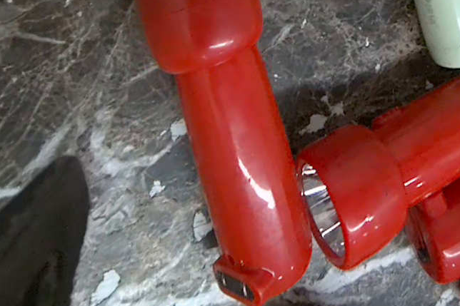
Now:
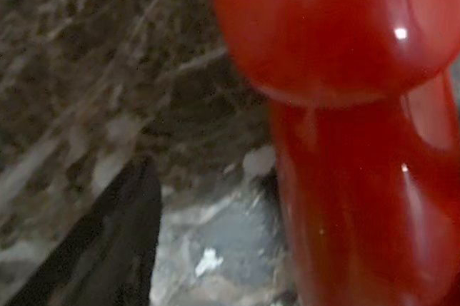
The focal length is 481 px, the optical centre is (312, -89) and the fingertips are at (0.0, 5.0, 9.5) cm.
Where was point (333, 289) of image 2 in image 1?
[210, 172]
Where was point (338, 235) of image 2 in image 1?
[207, 137]
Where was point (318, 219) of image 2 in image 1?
[200, 128]
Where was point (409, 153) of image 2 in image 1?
[235, 86]
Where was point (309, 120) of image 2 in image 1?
[189, 79]
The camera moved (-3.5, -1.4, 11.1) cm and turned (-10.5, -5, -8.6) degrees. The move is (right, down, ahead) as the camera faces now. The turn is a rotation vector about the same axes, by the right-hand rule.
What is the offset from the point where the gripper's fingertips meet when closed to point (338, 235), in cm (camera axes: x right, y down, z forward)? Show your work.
Match in image 1: (207, 137)
Lens distortion: small
Corrected for the turn = (207, 137) rotated by (10.5, 5, 8.6) degrees = (232, 21)
Shift in y = 21 − 235 = -214 px
Pixels from centre = 21 − (-89) = 110 px
Depth = (focal length × move down − pixels from centre × move ahead) ÷ shift = (481 × (-1.4) − 110 × 11.1) ÷ (-214) = (-673.4 − 1221) ÷ (-214) = -1894.4 ÷ (-214) = 8.9 cm
Right of the camera ≈ 0.5 cm
Down from the camera ≈ 5.6 cm
Offset = (right, down, depth) − fingertips = (0.5, 5.6, 8.9) − (0.0, 5.0, 9.5) = (0.5, 0.6, -0.6) cm
Between the fingers? yes
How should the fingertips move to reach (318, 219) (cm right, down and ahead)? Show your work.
Match in image 1: (200, 128)
Lens distortion: small
Corrected for the turn = (200, 128) rotated by (10.5, 5, 8.6) degrees = (226, 12)
Shift in y = 12 − 219 = -207 px
Pixels from centre = 12 − (-89) = 101 px
Depth = (focal length × move down − pixels from centre × move ahead) ÷ shift = (481 × (-1.4) − 101 × 11.1) ÷ (-207) = (-673.4 − 1121.1) ÷ (-207) = -1794.5 ÷ (-207) = 8.7 cm
Right of the camera ≈ 0.1 cm
Down from the camera ≈ 5.2 cm
Offset = (right, down, depth) − fingertips = (0.1, 5.2, 8.7) − (0.0, 5.0, 9.5) = (0.1, 0.2, -0.8) cm
Between the fingers? yes
